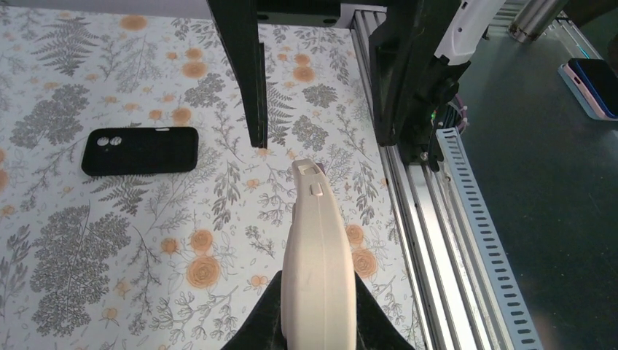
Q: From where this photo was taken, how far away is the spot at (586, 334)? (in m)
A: Its depth is about 0.405 metres.
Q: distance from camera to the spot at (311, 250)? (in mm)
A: Approximately 66 millimetres.
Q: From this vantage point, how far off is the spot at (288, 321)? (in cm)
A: Depth: 6.1 centimetres.
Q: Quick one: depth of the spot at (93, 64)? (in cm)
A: I'd estimate 53.3 centimetres.
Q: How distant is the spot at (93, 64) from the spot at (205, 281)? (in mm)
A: Around 427 millimetres.
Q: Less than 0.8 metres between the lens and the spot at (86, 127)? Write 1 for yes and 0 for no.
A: 1
